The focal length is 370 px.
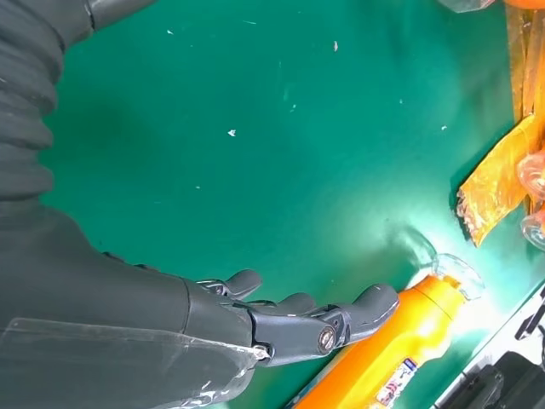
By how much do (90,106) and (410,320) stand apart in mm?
346

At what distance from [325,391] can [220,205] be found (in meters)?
0.239

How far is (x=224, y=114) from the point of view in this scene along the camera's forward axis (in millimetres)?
234

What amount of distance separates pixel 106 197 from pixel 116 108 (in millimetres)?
52

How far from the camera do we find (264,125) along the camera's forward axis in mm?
251

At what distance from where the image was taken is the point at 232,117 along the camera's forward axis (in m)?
0.238

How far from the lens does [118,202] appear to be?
0.226 meters

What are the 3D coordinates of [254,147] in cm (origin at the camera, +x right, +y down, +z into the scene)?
(-1.2, -3.9, 25.4)

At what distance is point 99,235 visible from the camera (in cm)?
22.9

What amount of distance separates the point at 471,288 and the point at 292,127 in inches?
11.51

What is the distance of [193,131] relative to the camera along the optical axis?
9.04 inches

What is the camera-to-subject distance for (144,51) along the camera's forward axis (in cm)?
19.9

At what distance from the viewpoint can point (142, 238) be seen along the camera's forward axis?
0.243 meters

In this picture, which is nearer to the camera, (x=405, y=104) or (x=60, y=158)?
(x=60, y=158)

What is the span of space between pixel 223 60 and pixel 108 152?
84 millimetres

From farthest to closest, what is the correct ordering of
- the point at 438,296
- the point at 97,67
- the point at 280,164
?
the point at 438,296, the point at 280,164, the point at 97,67

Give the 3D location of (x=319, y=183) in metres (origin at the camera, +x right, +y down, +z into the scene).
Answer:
(0.039, -0.017, 0.296)

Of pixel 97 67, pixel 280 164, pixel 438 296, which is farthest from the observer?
pixel 438 296

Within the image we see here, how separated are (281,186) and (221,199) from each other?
0.048m

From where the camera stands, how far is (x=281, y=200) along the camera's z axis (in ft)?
0.935

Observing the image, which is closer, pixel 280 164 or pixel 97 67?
pixel 97 67

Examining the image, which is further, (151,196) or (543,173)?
(543,173)

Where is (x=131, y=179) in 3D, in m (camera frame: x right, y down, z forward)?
(-0.083, -0.015, 0.224)
